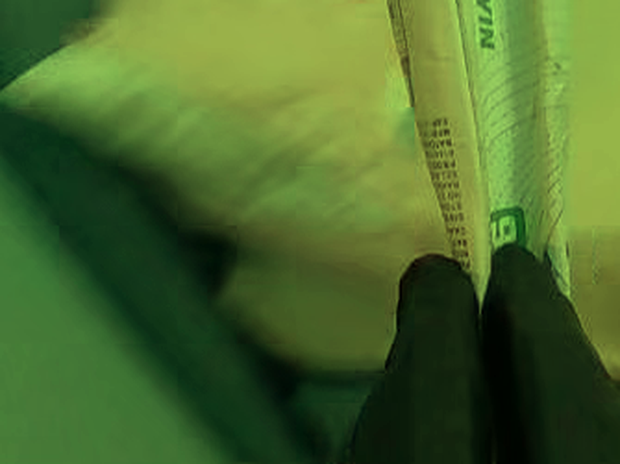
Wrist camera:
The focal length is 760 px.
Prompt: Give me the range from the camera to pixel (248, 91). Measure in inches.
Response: 21.8 inches

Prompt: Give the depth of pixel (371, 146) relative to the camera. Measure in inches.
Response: 21.9 inches

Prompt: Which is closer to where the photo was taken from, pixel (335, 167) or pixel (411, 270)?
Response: Pixel (411, 270)

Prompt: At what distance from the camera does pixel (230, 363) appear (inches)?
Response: 29.3 inches

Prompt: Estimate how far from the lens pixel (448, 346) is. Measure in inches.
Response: 3.0 inches

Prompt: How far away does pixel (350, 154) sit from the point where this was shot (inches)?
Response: 21.6 inches

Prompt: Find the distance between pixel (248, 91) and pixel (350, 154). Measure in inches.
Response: 3.4 inches

